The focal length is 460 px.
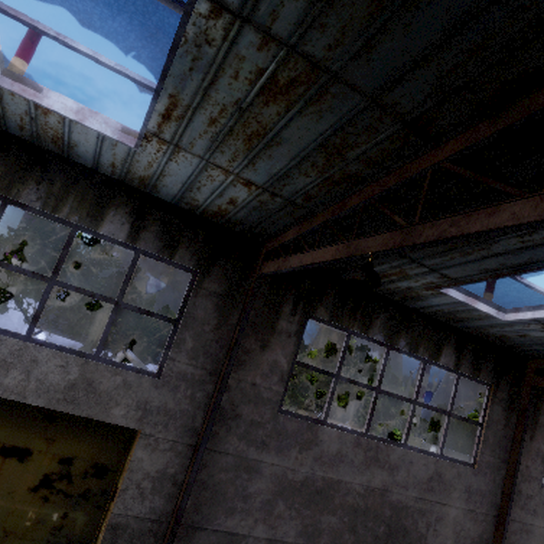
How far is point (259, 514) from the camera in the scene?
8.89 metres

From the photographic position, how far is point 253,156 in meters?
6.33

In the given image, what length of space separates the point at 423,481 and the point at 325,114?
29.2 ft

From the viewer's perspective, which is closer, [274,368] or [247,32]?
[247,32]

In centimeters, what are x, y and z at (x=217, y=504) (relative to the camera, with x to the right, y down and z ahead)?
(-99, 430, 860)

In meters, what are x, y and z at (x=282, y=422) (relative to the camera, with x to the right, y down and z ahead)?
(0.22, 2.99, 9.21)

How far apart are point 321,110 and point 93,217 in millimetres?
4863

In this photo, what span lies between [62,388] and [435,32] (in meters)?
7.38

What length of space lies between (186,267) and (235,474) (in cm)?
401

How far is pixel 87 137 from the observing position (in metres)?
7.18

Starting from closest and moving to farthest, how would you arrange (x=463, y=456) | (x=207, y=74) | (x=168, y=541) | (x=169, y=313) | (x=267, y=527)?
(x=207, y=74)
(x=168, y=541)
(x=267, y=527)
(x=169, y=313)
(x=463, y=456)

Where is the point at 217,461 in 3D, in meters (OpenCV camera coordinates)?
(-1.00, 3.52, 8.67)

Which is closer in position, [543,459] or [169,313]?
[543,459]

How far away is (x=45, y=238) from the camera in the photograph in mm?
24931

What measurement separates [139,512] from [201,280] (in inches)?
164

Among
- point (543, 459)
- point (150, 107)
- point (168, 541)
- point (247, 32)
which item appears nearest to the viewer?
point (247, 32)

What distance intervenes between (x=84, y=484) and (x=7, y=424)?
63.0 inches

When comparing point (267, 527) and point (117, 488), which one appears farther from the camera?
point (267, 527)

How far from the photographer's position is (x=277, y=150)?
6.02 m

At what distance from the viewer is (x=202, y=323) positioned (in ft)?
28.7

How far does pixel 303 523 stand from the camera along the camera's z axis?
9221mm

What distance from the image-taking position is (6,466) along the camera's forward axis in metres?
7.61

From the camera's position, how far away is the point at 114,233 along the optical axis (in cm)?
828
